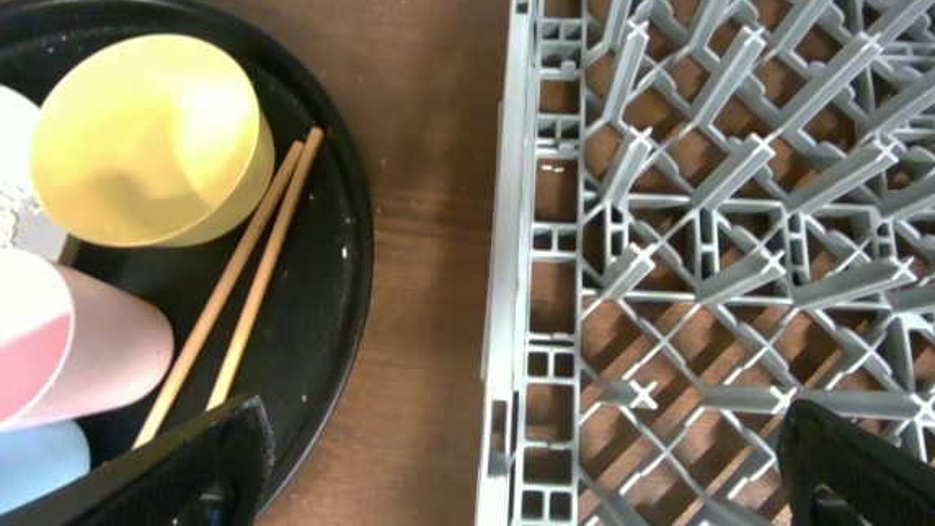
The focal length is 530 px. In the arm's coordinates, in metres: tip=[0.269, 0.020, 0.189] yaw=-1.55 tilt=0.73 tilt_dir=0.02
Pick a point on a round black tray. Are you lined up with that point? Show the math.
Round black tray: at (59, 26)
Spot straight below the gripper: (516, 409)
Error right in the image: about -0.302 m
Error up in the image: about 0.230 m
Image right, in the arm's axes = (cos(yaw), sin(yaw)) = (cos(-1.55), sin(-1.55)) = (0.021, -1.000)
Image up, in the arm's axes = (-sin(yaw), cos(yaw)) = (1.000, 0.021)
Move = error right * image right + error up * image up = -0.302 * (0.021, -1.000) + 0.230 * (1.000, 0.021) = (0.224, 0.307) m
New position = tip + move = (0.269, 0.020) + (0.224, 0.307) = (0.493, 0.327) m
Length of the move = sqrt(0.224^2 + 0.307^2) = 0.380 m
Lined up (within 0.02 m)? 0.380 >= 0.02, so no
